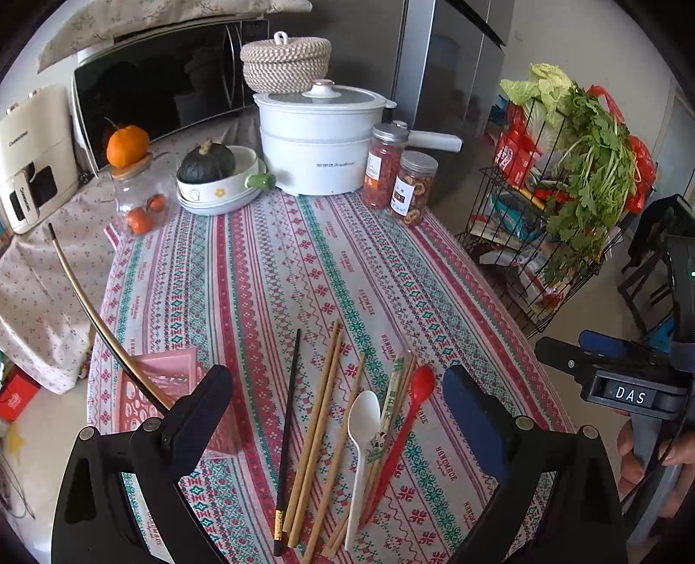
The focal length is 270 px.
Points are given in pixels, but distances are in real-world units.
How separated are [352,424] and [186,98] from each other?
26.33 inches

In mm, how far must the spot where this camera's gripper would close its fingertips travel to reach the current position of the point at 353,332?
179

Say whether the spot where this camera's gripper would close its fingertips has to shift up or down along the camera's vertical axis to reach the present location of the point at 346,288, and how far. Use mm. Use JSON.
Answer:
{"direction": "up", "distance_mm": 40}

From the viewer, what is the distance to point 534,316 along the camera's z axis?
0.463 m

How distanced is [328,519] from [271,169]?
0.520 meters

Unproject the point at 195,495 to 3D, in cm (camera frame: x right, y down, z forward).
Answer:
(-14.2, 19.9, 17.6)

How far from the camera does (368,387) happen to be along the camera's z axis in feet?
0.880

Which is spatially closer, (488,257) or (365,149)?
(365,149)

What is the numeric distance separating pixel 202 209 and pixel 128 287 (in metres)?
0.179

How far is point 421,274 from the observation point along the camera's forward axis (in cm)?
37.3

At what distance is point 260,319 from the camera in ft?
1.018

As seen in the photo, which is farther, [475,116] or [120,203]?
[475,116]

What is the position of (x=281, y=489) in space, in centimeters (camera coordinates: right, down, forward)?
(-5.4, 18.2, 19.4)

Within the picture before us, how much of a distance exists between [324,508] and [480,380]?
0.221m

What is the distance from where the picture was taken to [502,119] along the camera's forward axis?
1817 mm

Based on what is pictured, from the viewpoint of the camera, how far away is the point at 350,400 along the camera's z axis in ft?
0.841

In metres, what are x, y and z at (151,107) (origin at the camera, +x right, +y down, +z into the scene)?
(-0.385, -0.381, 0.341)

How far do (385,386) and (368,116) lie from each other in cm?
38.8

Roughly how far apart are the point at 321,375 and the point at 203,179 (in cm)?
35.3

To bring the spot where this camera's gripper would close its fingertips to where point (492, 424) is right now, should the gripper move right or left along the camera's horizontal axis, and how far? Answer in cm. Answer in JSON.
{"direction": "right", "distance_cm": 4.9}

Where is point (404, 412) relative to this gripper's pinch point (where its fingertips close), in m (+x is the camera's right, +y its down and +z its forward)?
(0.067, 0.089, 0.121)

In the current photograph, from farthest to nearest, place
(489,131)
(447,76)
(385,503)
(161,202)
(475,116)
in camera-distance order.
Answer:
(489,131)
(475,116)
(447,76)
(161,202)
(385,503)

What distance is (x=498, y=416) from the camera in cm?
7.1

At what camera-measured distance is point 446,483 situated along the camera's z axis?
198 millimetres

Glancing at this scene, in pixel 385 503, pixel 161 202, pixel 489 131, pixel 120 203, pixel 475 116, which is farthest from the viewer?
pixel 489 131

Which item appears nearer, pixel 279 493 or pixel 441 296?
pixel 279 493

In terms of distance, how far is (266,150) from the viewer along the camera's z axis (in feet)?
1.386
